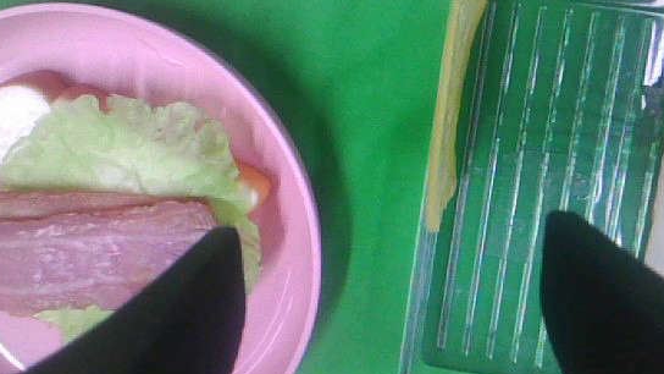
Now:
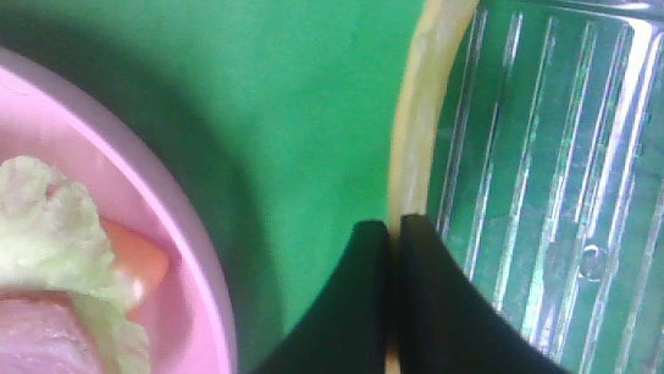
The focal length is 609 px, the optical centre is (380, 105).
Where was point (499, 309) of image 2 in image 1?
[511, 223]
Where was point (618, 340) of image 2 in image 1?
hidden
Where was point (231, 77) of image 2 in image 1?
[316, 53]
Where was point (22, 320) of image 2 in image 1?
[175, 215]
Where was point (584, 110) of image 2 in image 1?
[567, 73]
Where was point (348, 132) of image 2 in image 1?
[399, 92]
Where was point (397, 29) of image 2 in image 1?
[433, 17]
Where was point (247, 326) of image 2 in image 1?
[323, 241]
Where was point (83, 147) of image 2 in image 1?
[214, 101]
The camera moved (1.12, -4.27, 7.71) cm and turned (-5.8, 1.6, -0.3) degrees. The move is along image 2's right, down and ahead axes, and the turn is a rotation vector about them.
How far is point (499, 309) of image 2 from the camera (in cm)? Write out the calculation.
Same point in image 1: (511, 223)
Lens distortion: small
Corrected for the turn = (511, 223) rotated by (5.8, -1.6, 0.3) degrees = (491, 160)
Parallax in y = 160 - 309 = -149 px
Pixels from centre = 160 - 105 = 55 px
Depth = (focal length * move down - pixels from centre * move ahead) / parallax = (609 * (-4.27) - 55 * 7.71) / (-149) = (-2600.43 - 424.05) / (-149) = -3024.48 / (-149) = 20.3 cm
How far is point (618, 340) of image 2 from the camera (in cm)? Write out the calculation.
Same point in image 1: hidden, so can't triangulate
Estimated depth: about 20.7 cm
